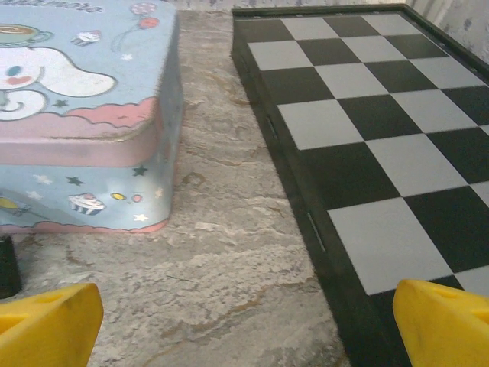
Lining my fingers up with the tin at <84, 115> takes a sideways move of 0.07 metres left.
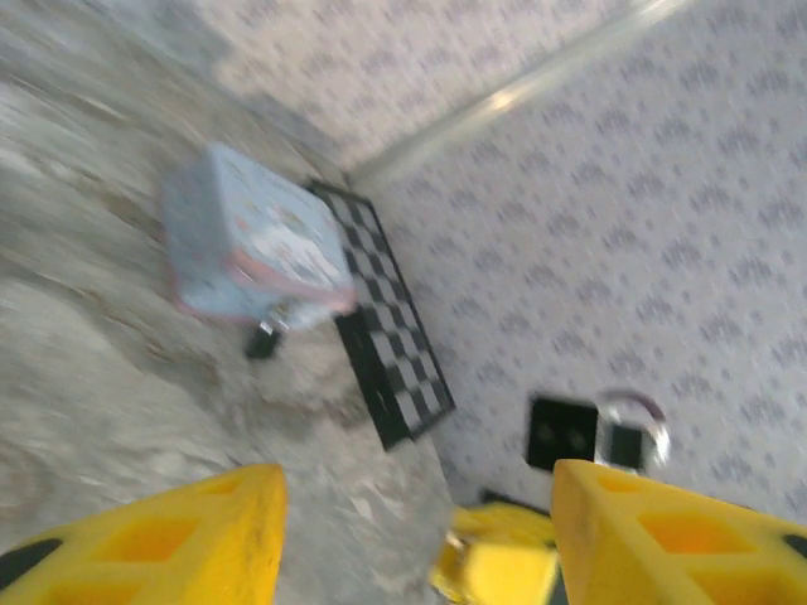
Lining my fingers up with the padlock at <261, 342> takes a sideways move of 0.14 metres left.
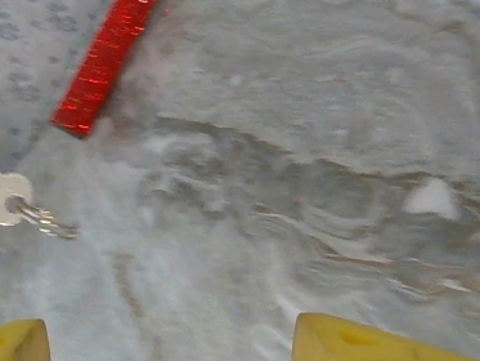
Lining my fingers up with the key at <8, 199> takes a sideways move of 0.05 metres left.
